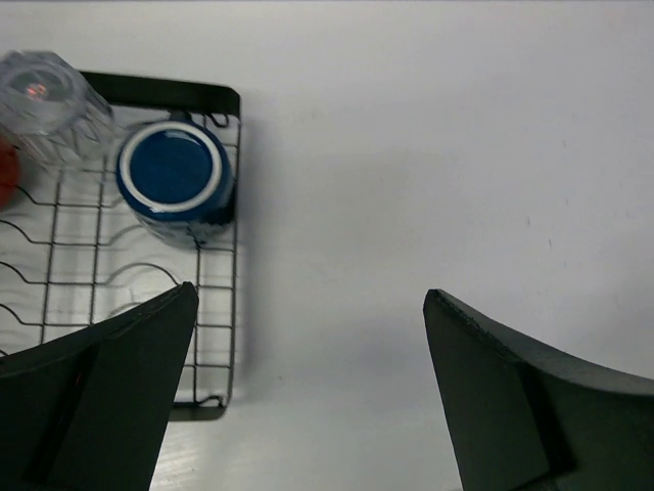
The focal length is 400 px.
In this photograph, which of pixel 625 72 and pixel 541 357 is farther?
pixel 625 72

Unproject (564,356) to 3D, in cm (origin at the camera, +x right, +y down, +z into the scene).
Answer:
(5.2, 2.4, 8.7)

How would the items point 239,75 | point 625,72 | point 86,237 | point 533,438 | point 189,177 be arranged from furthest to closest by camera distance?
point 625,72, point 239,75, point 86,237, point 189,177, point 533,438

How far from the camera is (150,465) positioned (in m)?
0.113

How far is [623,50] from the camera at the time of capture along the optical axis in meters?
0.537

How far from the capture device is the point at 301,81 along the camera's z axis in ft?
1.462

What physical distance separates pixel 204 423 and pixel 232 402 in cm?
3.1

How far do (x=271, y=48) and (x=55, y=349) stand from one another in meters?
0.436

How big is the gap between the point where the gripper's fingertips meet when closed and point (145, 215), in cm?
19.1

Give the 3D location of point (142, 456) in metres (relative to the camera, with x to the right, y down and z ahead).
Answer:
(-0.050, 0.057, 0.108)

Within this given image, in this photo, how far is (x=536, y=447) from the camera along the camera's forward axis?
7.1 cm

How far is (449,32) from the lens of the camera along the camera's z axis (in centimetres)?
49.1

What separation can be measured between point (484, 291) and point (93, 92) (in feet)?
1.375

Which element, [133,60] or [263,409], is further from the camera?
[133,60]

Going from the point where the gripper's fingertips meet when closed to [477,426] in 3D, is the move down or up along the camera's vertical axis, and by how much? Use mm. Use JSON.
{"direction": "down", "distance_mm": 26}

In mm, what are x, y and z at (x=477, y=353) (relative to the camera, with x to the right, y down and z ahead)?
(38, 26, 98)

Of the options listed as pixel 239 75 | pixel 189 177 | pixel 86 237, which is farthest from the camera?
pixel 239 75

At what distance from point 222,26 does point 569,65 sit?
0.440 m

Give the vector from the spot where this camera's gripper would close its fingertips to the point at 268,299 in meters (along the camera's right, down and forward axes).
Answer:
(-0.051, 0.033, 0.250)

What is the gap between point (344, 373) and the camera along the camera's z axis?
15.74 inches

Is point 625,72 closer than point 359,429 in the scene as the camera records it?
No

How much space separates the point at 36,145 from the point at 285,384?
28.9 cm

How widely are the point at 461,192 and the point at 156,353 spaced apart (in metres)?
0.409

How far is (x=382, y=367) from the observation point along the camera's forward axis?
1.337ft

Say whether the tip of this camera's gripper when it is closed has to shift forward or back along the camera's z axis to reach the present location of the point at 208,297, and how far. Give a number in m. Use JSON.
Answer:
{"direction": "forward", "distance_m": 0.231}

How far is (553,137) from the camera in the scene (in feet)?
1.617

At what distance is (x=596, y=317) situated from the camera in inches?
18.10
